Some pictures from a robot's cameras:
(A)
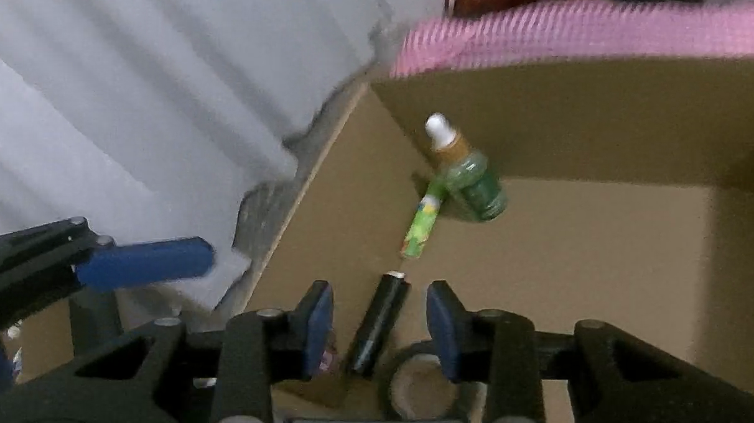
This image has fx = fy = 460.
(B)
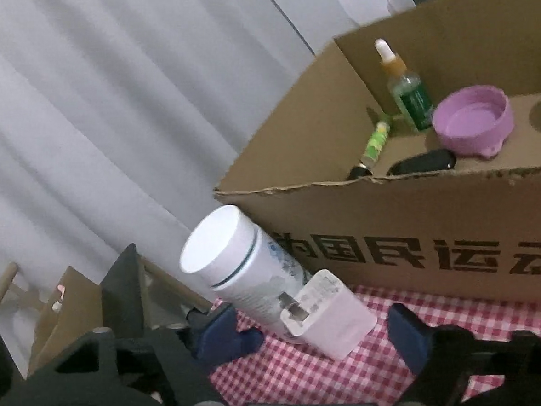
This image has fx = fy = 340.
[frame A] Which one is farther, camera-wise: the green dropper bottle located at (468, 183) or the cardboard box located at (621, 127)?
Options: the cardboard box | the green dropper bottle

the green dropper bottle

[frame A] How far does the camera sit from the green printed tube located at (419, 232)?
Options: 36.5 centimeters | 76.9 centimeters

36.5 centimeters

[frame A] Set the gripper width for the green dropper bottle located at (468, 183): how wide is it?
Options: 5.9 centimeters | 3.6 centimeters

3.6 centimeters

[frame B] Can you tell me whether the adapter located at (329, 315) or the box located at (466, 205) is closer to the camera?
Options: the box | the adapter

the box

